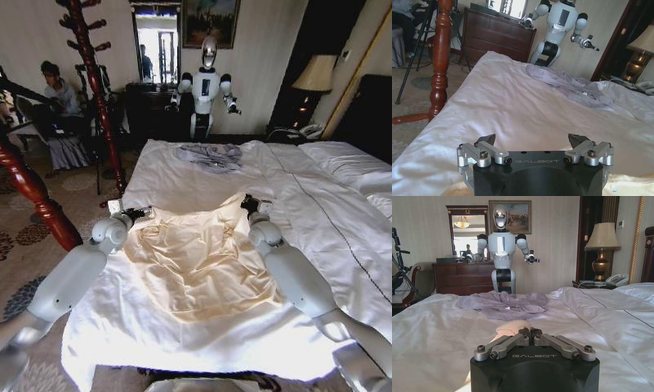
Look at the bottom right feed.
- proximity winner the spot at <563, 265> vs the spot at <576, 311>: the spot at <576, 311>
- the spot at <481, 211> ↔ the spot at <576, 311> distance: 2.8 meters
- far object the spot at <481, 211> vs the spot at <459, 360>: the spot at <481, 211>
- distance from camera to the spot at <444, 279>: 2.8 meters
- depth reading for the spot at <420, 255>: 3.1 meters
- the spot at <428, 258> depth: 3.1 meters
